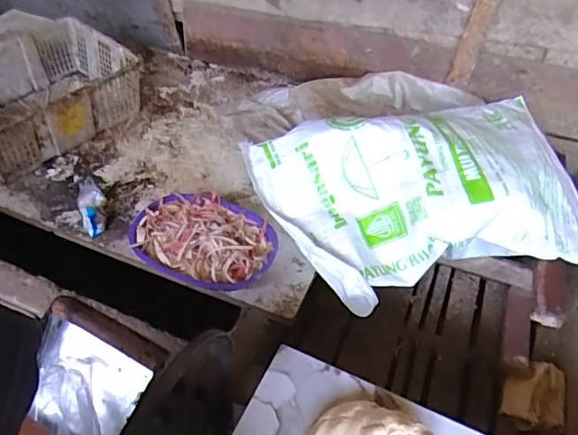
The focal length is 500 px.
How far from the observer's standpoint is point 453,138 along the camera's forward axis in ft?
3.46

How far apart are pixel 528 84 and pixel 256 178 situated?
83.3cm

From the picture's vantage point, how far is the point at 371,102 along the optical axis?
1.42 meters

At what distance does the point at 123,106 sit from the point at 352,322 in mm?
793

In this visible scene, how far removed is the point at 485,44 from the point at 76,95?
102.4 cm

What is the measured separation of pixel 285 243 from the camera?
3.538 ft

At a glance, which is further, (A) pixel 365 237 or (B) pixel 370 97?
(B) pixel 370 97

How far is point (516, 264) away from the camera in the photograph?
1.10m

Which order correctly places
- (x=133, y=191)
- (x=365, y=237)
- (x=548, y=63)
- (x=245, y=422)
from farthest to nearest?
(x=548, y=63), (x=133, y=191), (x=365, y=237), (x=245, y=422)

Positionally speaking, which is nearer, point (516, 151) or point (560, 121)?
point (516, 151)

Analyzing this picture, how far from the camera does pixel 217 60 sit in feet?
4.91

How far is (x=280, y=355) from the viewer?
67.4 cm

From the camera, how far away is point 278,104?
1.30 metres

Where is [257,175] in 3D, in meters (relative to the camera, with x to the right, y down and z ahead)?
(-0.068, -0.089, 1.059)

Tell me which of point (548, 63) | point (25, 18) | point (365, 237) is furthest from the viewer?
point (25, 18)

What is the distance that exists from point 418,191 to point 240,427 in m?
0.57

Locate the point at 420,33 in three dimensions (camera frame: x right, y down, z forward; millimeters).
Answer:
(353, -495, 1390)

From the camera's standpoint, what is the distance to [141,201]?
1127mm

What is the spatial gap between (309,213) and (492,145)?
0.41 meters

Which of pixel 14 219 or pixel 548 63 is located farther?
pixel 548 63

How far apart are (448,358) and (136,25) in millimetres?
1280

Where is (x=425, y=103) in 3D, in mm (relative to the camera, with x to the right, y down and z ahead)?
(379, -318, 1438)

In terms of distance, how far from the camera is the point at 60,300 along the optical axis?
0.59 metres
